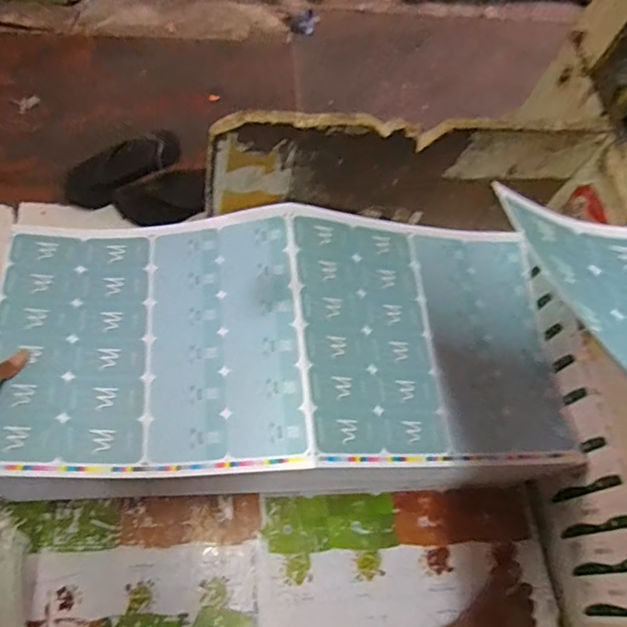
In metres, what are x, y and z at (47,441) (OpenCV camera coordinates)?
(-0.309, 0.150, 0.552)

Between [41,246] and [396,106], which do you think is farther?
[396,106]

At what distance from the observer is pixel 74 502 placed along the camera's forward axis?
693mm

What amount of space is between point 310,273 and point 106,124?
2.488 feet

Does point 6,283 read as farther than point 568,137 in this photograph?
No

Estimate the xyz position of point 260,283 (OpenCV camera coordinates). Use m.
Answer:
(-0.075, -0.036, 0.692)

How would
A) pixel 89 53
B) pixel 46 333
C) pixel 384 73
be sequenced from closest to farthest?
pixel 46 333 → pixel 89 53 → pixel 384 73

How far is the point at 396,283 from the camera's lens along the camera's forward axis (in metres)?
0.77

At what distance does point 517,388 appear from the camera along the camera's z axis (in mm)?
771

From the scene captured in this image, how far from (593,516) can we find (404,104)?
1024mm

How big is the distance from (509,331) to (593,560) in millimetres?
328

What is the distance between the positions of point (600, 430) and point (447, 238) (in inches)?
13.50

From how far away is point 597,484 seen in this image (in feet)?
2.38

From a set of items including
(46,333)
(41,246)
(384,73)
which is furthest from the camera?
(384,73)

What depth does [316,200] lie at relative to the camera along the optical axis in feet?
2.50

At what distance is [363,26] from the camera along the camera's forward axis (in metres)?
1.47

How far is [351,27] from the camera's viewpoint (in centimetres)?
145.3

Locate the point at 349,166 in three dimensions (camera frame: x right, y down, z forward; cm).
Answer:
(4.1, -18.6, 70.3)

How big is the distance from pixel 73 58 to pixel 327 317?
1.00m

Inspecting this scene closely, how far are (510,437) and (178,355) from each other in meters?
0.46

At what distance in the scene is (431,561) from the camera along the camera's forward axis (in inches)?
30.20

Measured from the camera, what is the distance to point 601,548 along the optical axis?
2.354 ft
